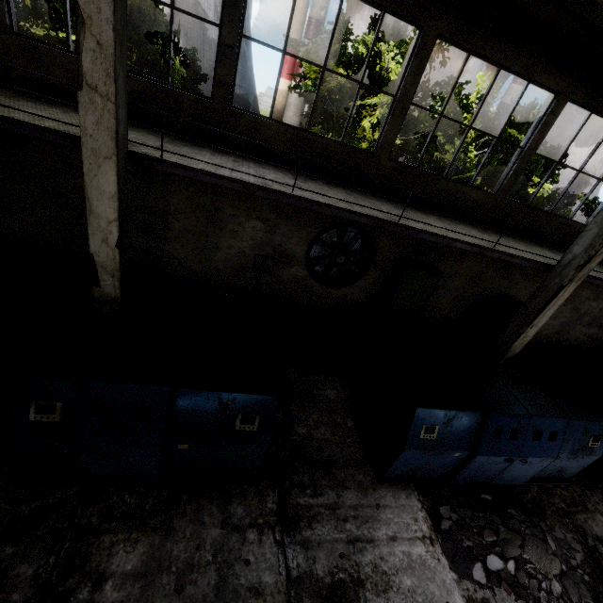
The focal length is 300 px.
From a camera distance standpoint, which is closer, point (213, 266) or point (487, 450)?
point (487, 450)

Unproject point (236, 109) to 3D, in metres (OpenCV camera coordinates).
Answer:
(-1.49, -4.36, 6.86)

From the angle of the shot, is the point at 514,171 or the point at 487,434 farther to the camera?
the point at 514,171

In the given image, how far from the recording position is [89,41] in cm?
376

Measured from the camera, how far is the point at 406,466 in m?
5.71

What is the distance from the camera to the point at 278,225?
8516 mm

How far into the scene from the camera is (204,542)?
427 cm

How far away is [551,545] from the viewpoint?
527 cm

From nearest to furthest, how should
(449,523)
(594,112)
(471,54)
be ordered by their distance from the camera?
(449,523) → (471,54) → (594,112)

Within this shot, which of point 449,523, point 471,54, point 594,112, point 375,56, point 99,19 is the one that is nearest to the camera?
point 99,19

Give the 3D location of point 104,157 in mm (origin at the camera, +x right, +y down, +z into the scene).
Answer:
(-2926, -2130, 4469)

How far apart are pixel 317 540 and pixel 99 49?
24.6 feet

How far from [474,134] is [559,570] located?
757 inches

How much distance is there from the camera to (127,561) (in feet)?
12.8

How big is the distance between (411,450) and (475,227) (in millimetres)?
6743

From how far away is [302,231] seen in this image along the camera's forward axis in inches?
343

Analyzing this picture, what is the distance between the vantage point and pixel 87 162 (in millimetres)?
4473

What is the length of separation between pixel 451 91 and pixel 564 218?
597cm

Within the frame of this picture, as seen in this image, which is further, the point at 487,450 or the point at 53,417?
the point at 487,450

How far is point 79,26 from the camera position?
147 inches

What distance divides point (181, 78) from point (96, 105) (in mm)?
10463

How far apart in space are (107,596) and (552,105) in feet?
42.5

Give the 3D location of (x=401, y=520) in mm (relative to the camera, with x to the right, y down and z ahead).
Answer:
(1769, 3863, 5316)
